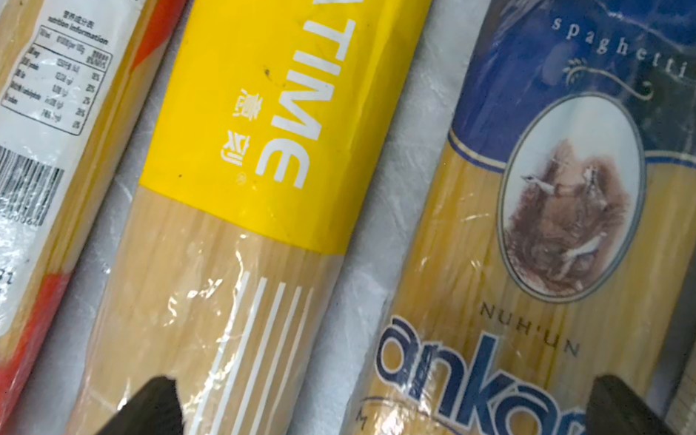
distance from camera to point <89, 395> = 17.5 cm
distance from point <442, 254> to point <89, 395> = 11.8 cm
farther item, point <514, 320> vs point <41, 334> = point <41, 334>
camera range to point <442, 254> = 14.8 cm
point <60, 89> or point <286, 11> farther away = point <60, 89>
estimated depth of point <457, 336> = 14.5 cm
